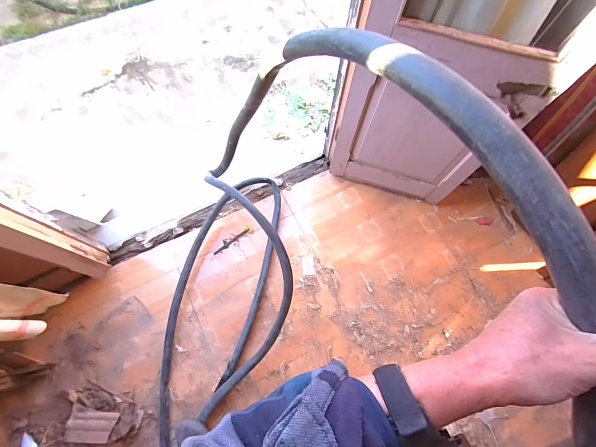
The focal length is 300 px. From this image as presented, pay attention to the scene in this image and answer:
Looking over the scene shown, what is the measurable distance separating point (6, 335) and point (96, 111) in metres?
1.56

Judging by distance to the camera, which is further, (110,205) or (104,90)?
(104,90)

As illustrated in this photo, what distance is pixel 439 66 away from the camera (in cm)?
28.1

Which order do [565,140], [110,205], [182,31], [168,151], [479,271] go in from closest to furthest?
1. [565,140]
2. [479,271]
3. [110,205]
4. [168,151]
5. [182,31]

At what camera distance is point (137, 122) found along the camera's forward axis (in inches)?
77.50

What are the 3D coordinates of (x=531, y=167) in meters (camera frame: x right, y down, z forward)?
(0.177, -0.042, 0.231)

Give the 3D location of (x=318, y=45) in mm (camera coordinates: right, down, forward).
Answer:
(27, -232, 396)

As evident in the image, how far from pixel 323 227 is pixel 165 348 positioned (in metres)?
0.85

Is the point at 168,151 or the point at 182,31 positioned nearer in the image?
the point at 168,151

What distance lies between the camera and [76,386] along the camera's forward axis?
1.20 meters

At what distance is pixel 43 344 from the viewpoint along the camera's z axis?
1.27 metres

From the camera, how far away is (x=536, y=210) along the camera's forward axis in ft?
0.75

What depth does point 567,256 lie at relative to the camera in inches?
8.70

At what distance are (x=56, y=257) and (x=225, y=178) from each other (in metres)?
0.74

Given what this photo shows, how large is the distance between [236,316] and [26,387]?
842 millimetres

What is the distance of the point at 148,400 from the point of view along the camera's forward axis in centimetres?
120.1

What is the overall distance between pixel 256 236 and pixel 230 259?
6.19 inches

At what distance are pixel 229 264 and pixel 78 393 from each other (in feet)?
2.46

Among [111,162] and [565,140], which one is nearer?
[565,140]

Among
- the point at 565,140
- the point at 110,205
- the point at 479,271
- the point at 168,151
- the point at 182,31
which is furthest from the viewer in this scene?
the point at 182,31

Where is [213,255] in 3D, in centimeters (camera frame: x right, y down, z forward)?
(-39.5, 14.8, 142.2)

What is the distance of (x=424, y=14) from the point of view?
0.79m

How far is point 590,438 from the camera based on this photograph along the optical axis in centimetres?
24.4
